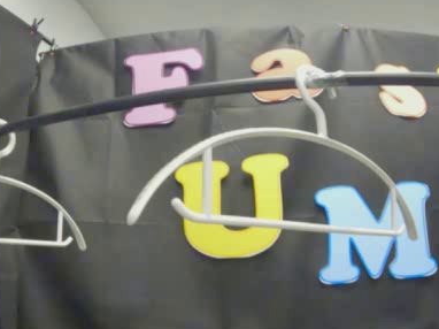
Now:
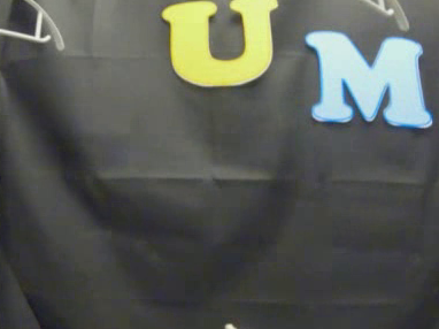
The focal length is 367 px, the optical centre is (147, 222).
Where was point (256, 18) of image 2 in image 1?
[267, 181]
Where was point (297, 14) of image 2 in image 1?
[306, 170]
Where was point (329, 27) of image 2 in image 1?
[338, 180]
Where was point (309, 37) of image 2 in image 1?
[319, 195]
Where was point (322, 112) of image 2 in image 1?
[329, 275]
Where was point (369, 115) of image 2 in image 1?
[375, 272]
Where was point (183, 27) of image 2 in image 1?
[196, 190]
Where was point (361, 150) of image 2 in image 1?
[367, 307]
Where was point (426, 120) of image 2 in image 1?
[431, 267]
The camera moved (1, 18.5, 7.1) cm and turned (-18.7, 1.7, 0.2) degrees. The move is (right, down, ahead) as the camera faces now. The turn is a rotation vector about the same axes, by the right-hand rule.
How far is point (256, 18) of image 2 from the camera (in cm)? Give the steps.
In image 1: (267, 181)
Lens distortion: too large to triangulate
Depth ≈ 86.1 cm
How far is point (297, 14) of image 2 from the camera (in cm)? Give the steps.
In image 1: (306, 170)
Lens distortion: too large to triangulate
Depth ≈ 84.0 cm
